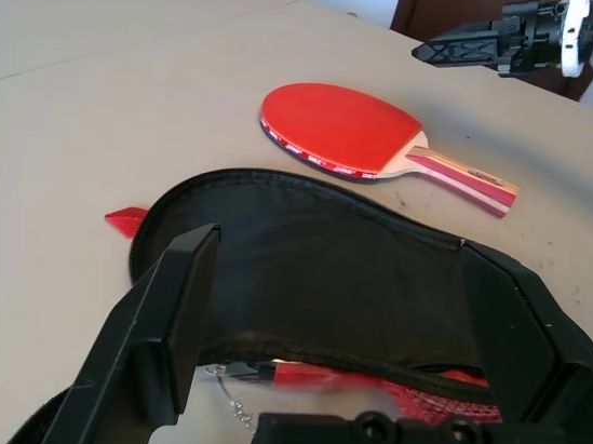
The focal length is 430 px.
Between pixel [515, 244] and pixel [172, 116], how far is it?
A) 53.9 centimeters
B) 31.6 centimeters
B
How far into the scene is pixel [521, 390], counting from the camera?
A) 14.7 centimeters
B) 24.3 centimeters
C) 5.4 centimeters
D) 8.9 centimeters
D
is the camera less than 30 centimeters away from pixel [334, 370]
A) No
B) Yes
B
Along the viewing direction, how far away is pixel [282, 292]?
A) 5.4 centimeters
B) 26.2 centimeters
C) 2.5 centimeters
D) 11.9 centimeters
B
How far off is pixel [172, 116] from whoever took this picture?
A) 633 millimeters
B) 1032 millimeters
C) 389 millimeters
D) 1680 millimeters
C
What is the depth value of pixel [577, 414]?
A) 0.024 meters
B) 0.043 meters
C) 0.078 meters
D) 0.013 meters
C
